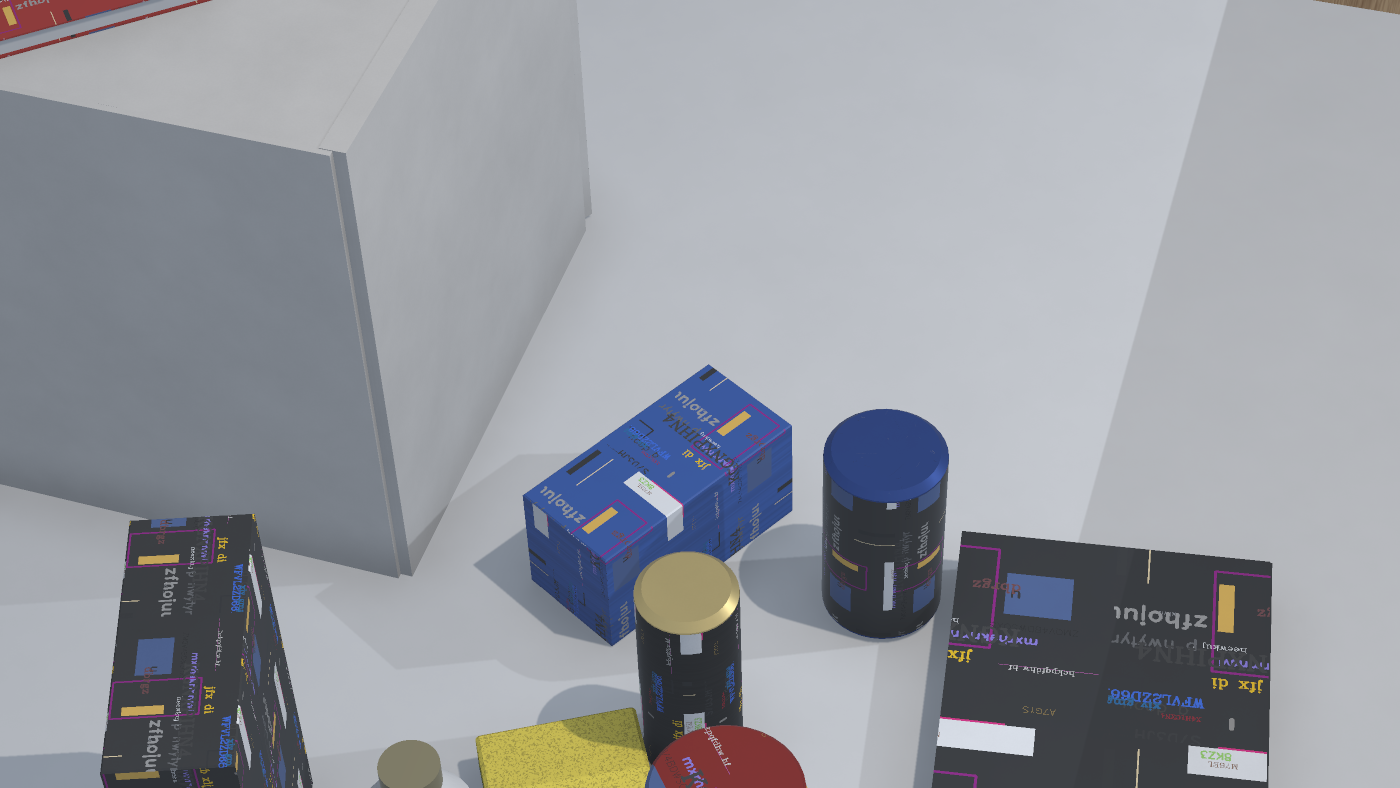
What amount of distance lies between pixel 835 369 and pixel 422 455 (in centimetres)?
27.3

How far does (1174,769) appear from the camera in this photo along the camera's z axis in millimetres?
1422

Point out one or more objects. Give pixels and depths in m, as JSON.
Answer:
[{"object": "can", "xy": [883, 522], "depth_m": 1.447}]

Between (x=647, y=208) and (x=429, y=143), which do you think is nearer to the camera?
(x=429, y=143)

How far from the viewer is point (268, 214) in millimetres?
1375

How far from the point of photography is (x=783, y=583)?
1552 mm

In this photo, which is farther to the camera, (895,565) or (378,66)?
(895,565)

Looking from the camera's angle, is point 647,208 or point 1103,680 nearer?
point 1103,680

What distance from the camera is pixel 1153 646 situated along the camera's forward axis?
147.7 cm

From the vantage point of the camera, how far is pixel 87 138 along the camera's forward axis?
1376mm

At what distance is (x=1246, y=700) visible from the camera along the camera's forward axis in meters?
1.45

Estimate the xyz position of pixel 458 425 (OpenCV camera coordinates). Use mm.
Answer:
(-138, 18, 1586)

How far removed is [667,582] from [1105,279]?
456 millimetres

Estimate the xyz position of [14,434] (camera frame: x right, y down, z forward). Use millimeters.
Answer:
(-390, 23, 1578)

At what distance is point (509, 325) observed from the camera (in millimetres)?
1640

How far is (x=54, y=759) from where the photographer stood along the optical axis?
1.48 metres

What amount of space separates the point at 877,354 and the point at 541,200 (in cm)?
22.2

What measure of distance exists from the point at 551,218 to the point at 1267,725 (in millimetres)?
531
